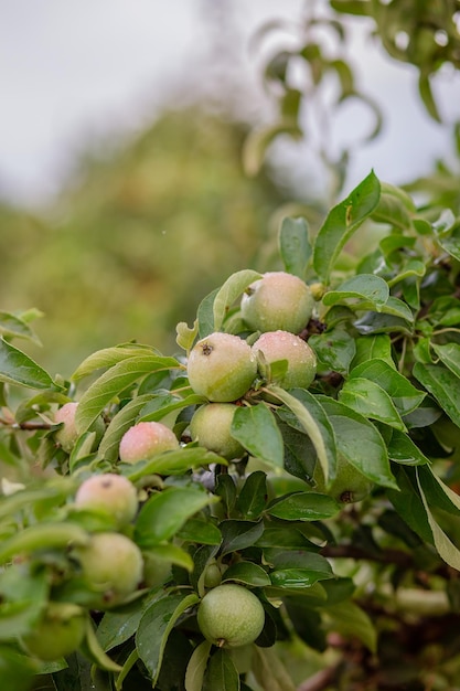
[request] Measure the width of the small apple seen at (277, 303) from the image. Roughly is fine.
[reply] Around 51 mm across.
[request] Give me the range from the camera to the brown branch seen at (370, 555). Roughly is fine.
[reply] That's 973 mm.
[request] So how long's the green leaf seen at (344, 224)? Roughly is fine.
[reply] Roughly 81 mm at its longest.
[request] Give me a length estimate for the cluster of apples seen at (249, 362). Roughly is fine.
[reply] Looks like 122 mm.
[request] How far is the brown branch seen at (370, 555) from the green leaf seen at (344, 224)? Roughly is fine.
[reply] Just about 301 mm.
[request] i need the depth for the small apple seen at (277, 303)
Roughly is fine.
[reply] Looks like 803 mm.
